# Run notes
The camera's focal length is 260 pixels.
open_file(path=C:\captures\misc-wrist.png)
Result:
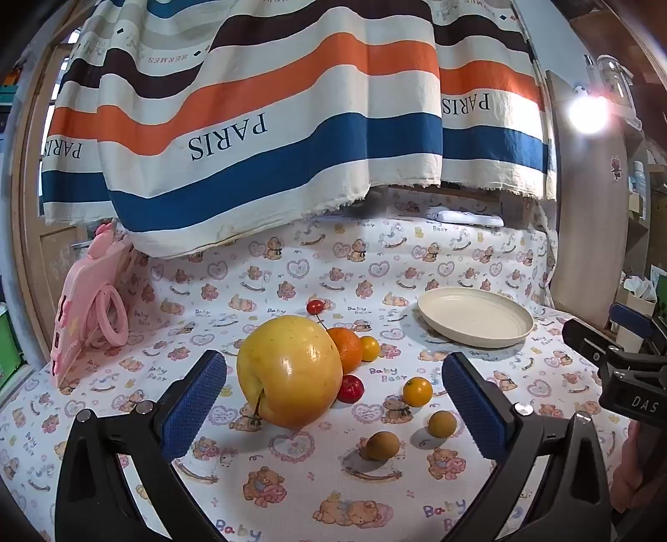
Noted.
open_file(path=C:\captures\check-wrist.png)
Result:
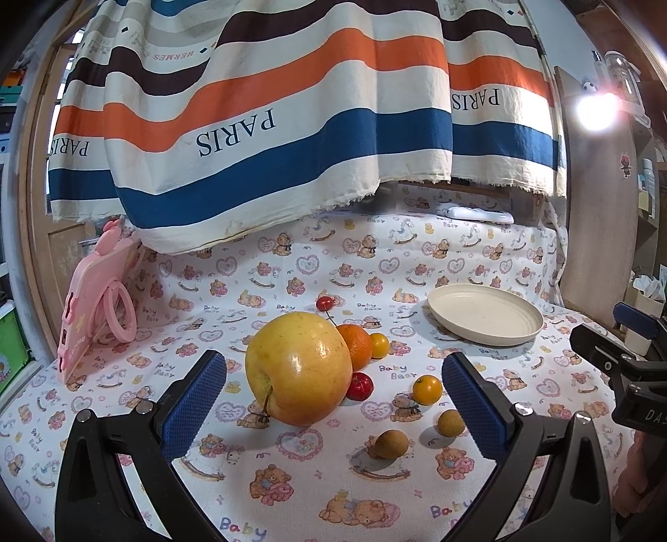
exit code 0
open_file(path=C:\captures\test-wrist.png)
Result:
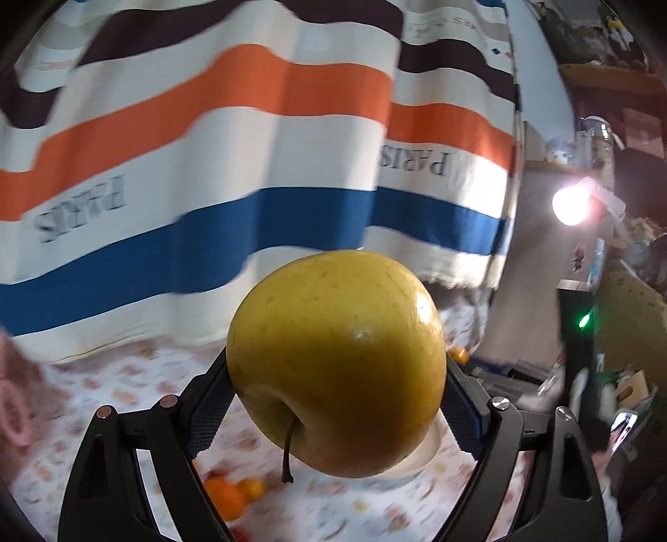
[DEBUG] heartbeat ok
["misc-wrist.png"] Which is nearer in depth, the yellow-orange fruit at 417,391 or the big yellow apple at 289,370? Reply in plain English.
Going with the big yellow apple.

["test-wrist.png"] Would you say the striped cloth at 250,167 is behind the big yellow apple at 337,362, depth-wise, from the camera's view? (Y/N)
Y

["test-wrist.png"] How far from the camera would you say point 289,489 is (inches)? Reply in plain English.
Approximately 8.5 inches.

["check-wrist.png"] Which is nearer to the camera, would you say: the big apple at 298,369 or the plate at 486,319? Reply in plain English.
The big apple is the nearer one.

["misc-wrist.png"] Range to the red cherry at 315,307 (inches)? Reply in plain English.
It's 15.6 inches away.

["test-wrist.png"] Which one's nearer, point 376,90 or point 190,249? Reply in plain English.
Point 190,249 is nearer the lens.

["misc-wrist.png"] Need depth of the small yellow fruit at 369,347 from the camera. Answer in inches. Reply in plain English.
It's roughly 10.8 inches from the lens.

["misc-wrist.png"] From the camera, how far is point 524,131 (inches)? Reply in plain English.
Somewhere near 11.9 inches.

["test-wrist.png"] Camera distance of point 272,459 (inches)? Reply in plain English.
That's 9.9 inches.

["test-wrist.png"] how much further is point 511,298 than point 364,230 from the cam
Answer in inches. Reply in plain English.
Approximately 6.6 inches.

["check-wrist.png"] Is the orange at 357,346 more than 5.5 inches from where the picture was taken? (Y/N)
Y

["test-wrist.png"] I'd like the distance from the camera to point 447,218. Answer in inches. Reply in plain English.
I'd say 12.4 inches.

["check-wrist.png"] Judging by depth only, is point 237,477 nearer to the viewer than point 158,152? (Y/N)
Y

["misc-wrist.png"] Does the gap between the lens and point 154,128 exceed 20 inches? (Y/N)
N

